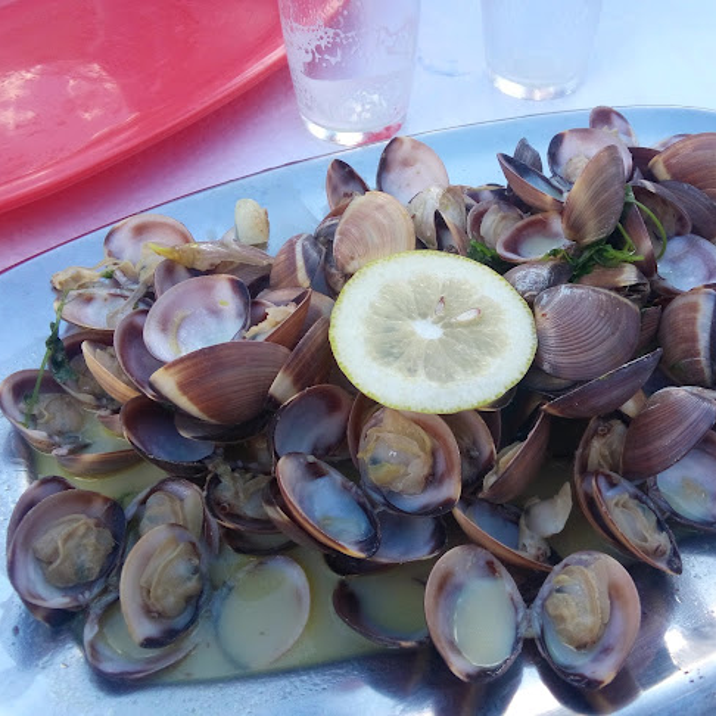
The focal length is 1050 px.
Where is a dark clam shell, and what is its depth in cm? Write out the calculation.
Position in the image: (466, 600)
Opposite edges: (460, 545), (486, 679)
Apparent span = sqrt((486 - 460)^2 + (679 - 545)^2) = 136 px
True span: about 3.6 cm
Distance from the camera = focal length * true span / apparent span = 1050 * 3.6 / 136 = 27.8 cm
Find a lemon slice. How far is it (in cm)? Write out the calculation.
Position in the image: (432, 332)
Opposite edges: (332, 321), (535, 344)
Apparent span = sqrt((535 - 332)^2 + (344 - 321)^2) = 204 px
True span: about 5.6 cm
Distance from the camera = focal length * true span / apparent span = 1050 * 5.6 / 204 = 28.8 cm
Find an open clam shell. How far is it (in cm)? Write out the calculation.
Position in the image: (587, 619)
Opposite edges: (581, 687), (591, 551)
Apparent span = sqrt((591 - 581)^2 + (687 - 551)^2) = 136 px
True span: about 3.5 cm
Distance from the camera = focal length * true span / apparent span = 1050 * 3.5 / 136 = 27.0 cm
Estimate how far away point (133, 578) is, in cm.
27.4
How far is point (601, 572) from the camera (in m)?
0.273
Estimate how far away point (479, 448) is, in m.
0.294
